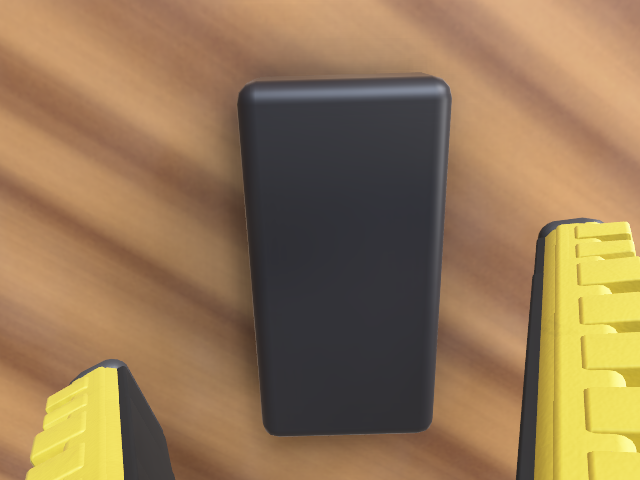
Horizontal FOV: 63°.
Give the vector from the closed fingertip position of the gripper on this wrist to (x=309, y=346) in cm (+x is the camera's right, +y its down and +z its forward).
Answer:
(-0.8, 0.8, 3.0)

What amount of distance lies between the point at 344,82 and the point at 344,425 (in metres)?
0.112

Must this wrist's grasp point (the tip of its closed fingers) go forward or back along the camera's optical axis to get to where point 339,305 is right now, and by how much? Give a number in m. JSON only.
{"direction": "forward", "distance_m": 0.025}

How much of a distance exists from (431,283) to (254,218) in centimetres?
5.7

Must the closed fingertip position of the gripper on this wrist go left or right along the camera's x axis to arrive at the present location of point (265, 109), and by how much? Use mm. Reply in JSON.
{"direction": "left", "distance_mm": 19}

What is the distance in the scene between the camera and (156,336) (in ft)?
0.649

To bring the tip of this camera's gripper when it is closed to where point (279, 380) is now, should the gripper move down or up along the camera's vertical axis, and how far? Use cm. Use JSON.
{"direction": "down", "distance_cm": 2.0}

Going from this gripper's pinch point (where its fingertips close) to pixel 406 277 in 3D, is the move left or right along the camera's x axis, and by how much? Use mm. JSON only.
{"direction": "right", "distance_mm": 22}

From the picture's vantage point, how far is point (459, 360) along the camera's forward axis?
0.203m

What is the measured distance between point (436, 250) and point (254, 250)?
0.178 ft

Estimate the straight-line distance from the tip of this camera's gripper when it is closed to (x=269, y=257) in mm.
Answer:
34

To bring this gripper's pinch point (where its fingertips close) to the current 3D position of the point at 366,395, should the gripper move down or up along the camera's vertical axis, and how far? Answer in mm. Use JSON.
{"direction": "down", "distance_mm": 25}

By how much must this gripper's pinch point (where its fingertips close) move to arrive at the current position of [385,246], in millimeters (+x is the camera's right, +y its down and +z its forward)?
(15, -24, 18)

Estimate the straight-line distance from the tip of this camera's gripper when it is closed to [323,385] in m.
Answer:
0.041

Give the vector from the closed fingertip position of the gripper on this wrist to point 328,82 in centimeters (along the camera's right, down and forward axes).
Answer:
(-0.2, -6.9, 0.4)

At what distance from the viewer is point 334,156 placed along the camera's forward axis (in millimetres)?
146

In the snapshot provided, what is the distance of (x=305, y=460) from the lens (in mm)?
220

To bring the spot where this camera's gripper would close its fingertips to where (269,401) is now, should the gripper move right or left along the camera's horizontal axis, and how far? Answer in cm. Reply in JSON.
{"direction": "left", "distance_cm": 2.1}

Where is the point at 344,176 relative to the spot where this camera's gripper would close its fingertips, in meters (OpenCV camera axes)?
(0.003, -0.044, 0.010)

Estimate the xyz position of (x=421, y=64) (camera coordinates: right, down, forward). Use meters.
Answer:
(0.032, -0.055, 0.164)
